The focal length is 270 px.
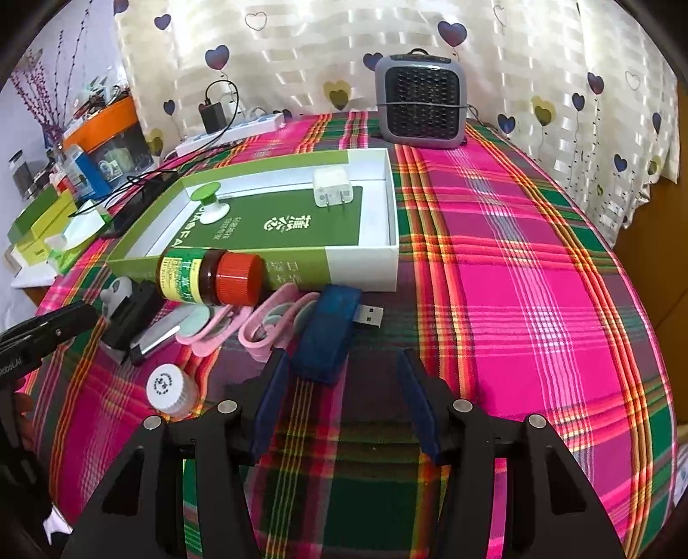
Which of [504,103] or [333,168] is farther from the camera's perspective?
[504,103]

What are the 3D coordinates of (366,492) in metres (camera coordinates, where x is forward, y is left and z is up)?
(0.087, -0.010, -0.086)

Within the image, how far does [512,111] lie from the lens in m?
0.39

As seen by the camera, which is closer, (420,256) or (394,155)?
(420,256)

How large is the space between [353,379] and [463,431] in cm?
6.6

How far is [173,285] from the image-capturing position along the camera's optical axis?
116 millimetres

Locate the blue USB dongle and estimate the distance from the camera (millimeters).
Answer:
(329, 333), 126 millimeters

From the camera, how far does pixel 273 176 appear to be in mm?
250

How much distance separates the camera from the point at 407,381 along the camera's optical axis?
10.0cm

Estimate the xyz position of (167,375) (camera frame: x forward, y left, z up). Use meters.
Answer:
(0.112, 0.092, -0.046)

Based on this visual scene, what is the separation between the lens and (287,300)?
0.490ft

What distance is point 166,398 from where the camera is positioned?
0.338 feet

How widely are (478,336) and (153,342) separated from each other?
197mm

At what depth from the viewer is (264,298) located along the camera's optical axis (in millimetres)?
161

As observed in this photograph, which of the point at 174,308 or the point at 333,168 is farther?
the point at 333,168

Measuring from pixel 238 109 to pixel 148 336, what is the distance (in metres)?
0.59

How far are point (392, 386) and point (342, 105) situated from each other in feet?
1.91

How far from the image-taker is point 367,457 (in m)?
0.10
